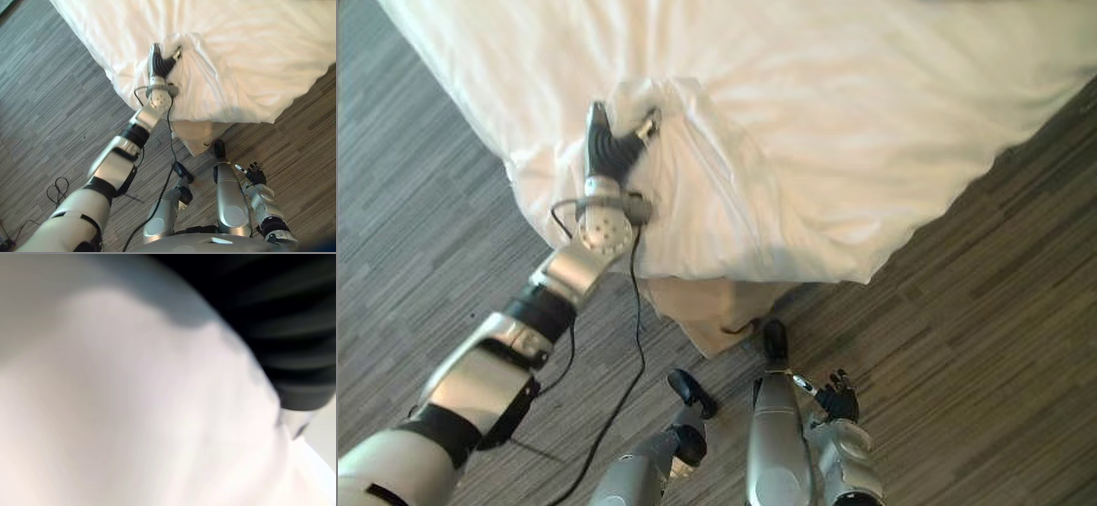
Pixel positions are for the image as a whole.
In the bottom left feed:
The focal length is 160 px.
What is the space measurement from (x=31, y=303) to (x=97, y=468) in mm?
135

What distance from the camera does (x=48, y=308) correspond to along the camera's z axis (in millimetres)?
121

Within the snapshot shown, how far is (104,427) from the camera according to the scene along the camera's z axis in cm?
12.7

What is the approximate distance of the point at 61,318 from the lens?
0.401ft

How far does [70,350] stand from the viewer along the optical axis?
4.85 inches

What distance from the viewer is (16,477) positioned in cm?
11.3

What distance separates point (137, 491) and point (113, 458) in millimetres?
36

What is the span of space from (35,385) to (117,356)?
0.063 m

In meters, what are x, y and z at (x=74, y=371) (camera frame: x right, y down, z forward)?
(-0.076, -0.010, 0.124)

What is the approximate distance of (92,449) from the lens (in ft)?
0.411

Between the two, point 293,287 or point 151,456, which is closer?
point 293,287

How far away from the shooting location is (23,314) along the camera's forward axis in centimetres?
11.5

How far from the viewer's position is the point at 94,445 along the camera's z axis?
126mm

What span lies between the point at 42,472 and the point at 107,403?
68 millimetres

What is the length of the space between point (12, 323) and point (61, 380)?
0.051 meters

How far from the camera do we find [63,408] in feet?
0.400

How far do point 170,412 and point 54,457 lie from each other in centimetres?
9.5

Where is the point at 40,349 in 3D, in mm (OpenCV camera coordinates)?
(-99, -26, 119)

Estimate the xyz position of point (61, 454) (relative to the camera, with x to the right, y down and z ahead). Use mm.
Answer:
(-85, 53, 121)
